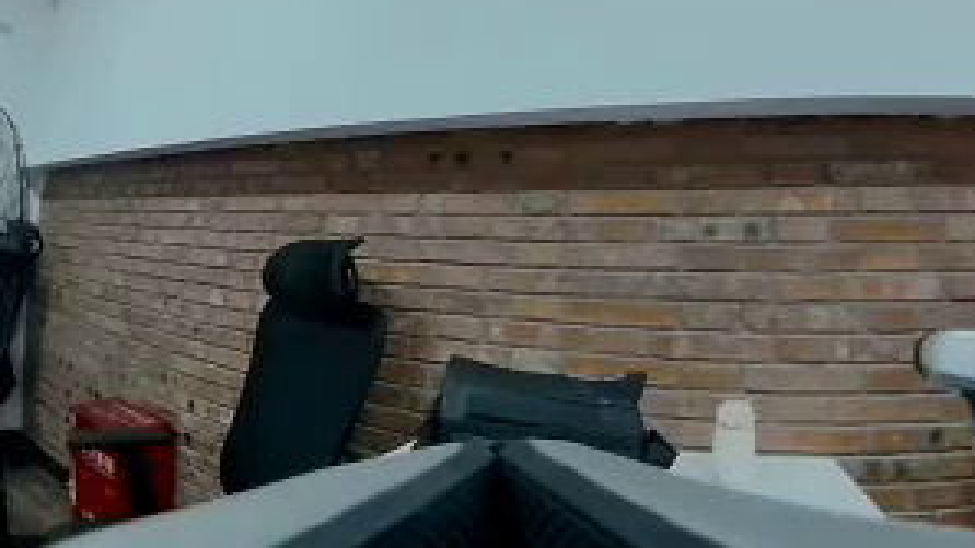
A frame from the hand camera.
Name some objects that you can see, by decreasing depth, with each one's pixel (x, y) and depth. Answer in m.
black office chair: [316, 346]; 1.002 m
red toolbox: [139, 477]; 0.924 m
white bottle: [736, 438]; 0.715 m
black bag: [477, 401]; 0.683 m

